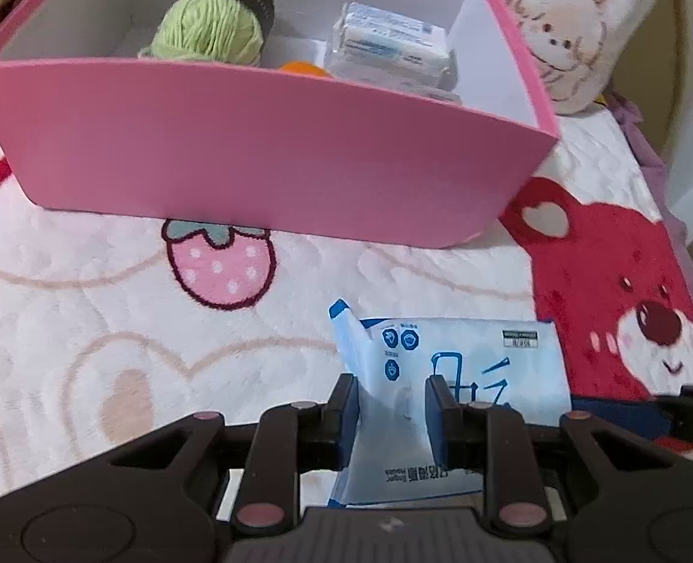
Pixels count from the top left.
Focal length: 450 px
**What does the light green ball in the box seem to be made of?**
Yarn

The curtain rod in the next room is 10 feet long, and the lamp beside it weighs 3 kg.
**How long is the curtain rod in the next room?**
The curtain rod is 10 feet long.

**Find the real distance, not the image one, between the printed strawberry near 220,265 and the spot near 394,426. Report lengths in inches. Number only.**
5.5

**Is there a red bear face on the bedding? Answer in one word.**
Yes

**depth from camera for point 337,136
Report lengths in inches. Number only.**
7.6

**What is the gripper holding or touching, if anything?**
A light blue and white packet, between its jaws

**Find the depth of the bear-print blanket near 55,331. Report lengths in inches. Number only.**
8.1

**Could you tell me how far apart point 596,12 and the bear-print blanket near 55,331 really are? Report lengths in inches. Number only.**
17.7

